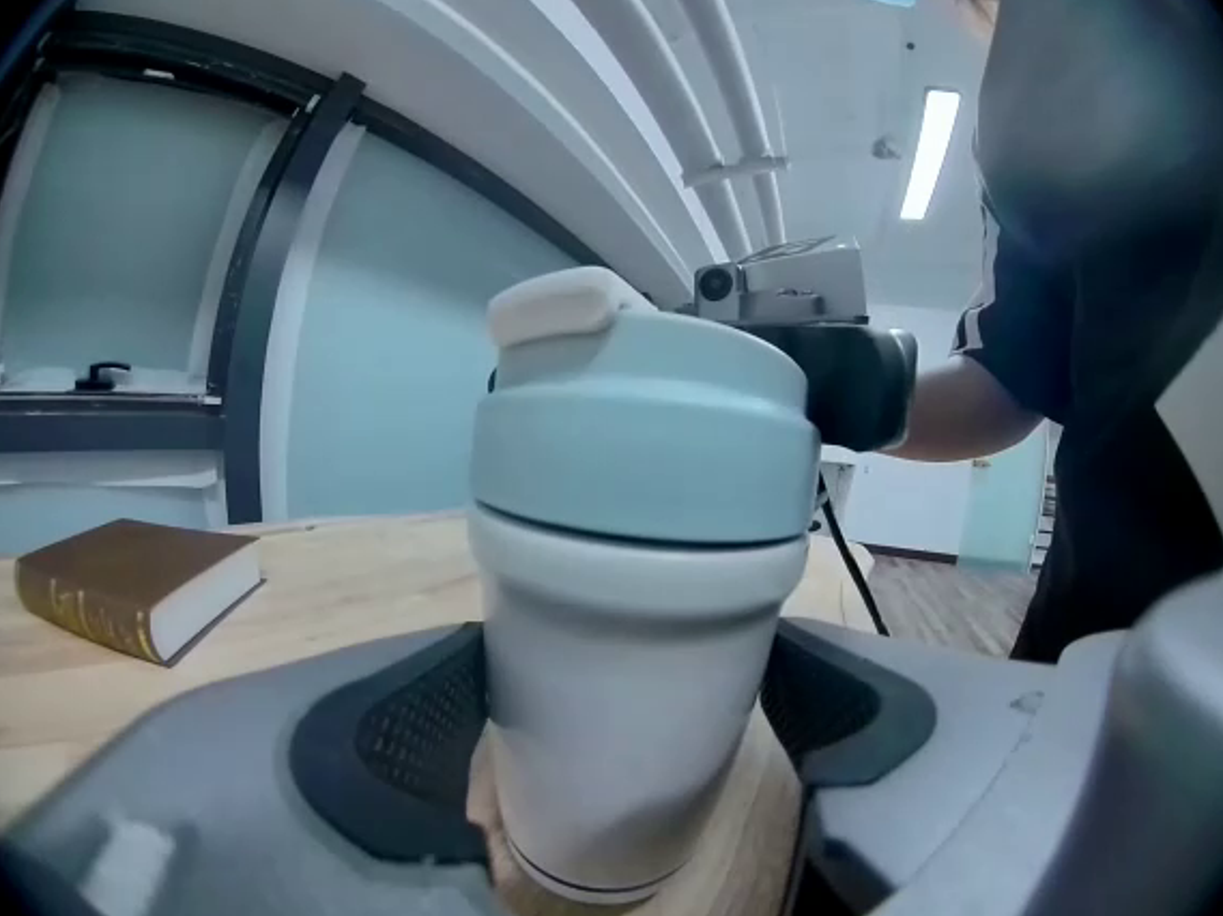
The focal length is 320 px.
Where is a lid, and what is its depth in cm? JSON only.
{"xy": [630, 420], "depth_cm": 4.6}
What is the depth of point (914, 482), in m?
2.620
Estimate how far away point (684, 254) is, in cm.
162.4
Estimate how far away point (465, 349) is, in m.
0.981
